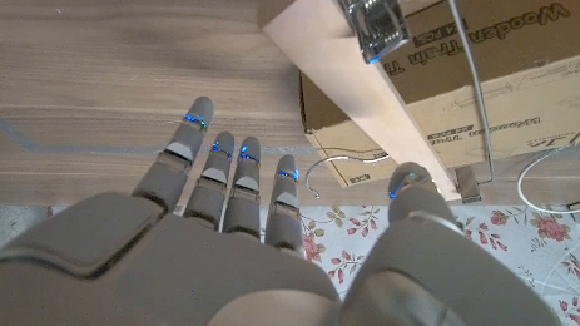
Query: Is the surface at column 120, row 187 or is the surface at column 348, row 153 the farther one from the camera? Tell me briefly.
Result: Farther: the surface at column 120, row 187
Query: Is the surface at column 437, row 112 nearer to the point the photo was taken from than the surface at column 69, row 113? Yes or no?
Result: yes
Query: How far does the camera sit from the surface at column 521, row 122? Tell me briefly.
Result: Somewhere near 233mm.
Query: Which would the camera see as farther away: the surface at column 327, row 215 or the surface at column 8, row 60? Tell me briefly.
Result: The farther one is the surface at column 327, row 215.
